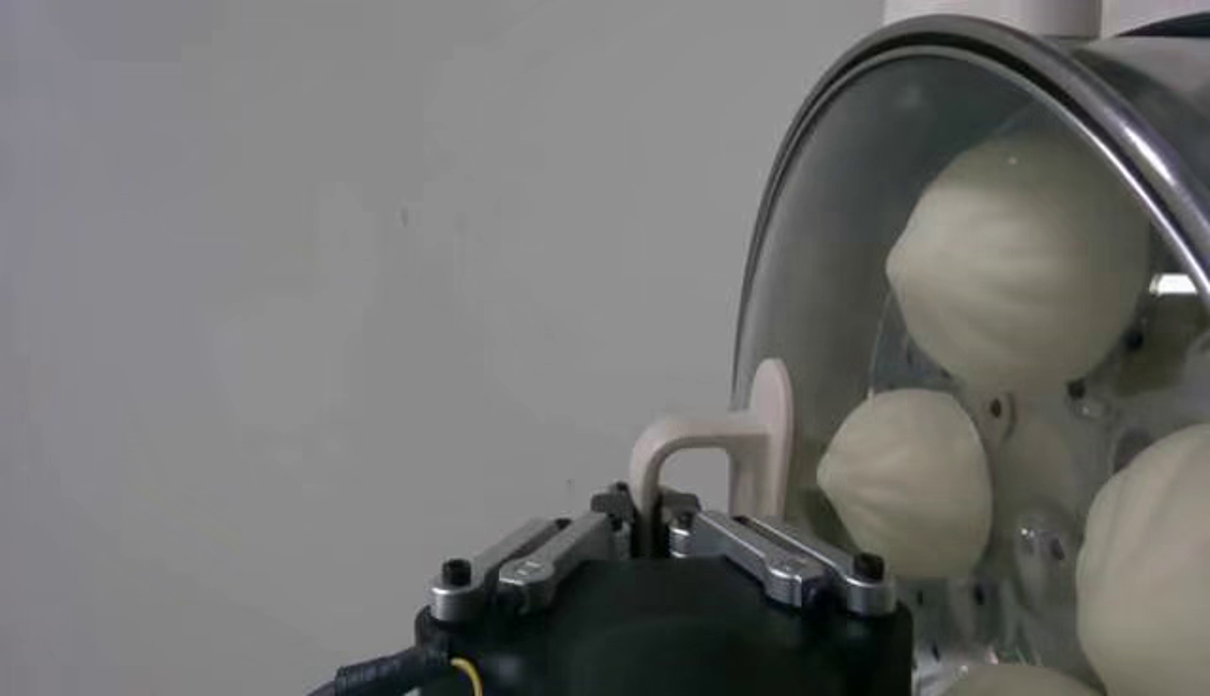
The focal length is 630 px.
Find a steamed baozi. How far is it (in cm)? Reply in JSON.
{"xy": [904, 485], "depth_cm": 23.2}
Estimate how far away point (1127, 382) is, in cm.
17.1
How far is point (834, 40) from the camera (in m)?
0.493
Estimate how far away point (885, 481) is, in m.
0.238
